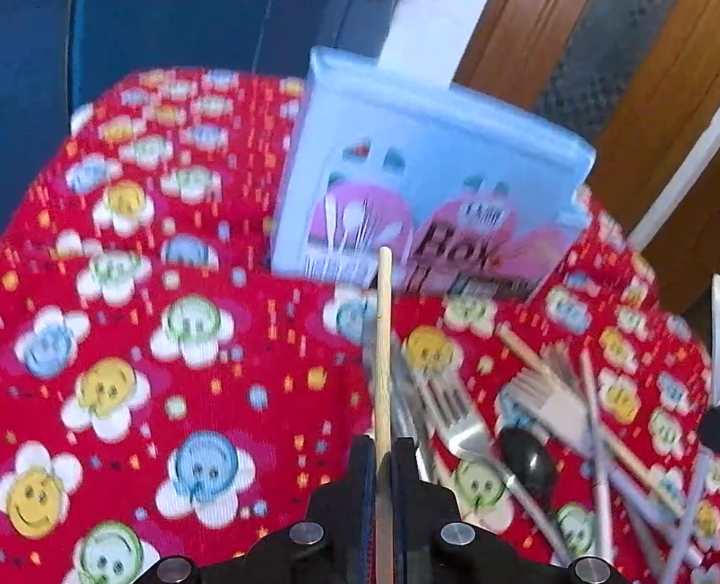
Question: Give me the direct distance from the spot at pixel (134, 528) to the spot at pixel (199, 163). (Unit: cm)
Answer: About 24.9 centimetres apart.

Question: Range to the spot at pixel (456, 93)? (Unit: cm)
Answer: The camera is 23.6 centimetres from the spot at pixel (456, 93).

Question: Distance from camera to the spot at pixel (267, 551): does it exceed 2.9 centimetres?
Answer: yes

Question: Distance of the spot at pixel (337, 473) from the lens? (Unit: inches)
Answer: Maybe 6.5 inches.

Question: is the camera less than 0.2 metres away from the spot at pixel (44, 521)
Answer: yes

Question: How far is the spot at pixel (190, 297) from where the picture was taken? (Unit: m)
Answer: Roughly 0.208 metres.

